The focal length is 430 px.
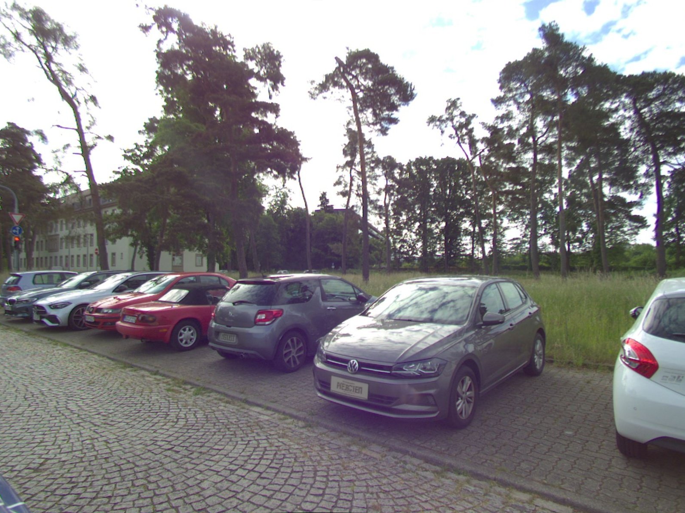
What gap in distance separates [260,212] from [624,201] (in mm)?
42795

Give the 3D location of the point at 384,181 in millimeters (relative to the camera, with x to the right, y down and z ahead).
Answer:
(5605, -10004, 58639)

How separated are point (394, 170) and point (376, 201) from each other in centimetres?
518

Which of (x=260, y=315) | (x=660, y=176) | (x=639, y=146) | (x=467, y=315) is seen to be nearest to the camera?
(x=260, y=315)

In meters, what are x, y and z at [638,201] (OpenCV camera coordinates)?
(25.55, -4.64, 38.41)

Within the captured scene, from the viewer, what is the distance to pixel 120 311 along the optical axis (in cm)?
810

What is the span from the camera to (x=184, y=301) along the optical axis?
8.21m

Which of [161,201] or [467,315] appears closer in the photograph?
[467,315]

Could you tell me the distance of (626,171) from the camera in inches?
1519

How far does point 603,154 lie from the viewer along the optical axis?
39.6m

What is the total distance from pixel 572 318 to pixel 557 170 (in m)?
29.7

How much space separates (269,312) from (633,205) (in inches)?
1998

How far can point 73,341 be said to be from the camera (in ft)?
30.3

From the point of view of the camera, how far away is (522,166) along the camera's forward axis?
138ft

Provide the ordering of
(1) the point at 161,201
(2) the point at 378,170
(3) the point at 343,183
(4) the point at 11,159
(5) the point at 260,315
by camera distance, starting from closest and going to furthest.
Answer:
(5) the point at 260,315
(1) the point at 161,201
(4) the point at 11,159
(2) the point at 378,170
(3) the point at 343,183

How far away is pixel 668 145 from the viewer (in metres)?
37.9

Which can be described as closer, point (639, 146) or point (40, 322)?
point (40, 322)

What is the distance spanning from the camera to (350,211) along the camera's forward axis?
205 feet

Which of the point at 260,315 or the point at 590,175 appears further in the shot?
the point at 590,175

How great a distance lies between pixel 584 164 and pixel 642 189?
491 centimetres

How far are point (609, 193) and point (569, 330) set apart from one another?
4418 centimetres

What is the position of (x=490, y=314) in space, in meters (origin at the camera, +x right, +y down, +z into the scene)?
(1.62, 0.62, 4.80)

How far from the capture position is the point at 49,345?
881 cm
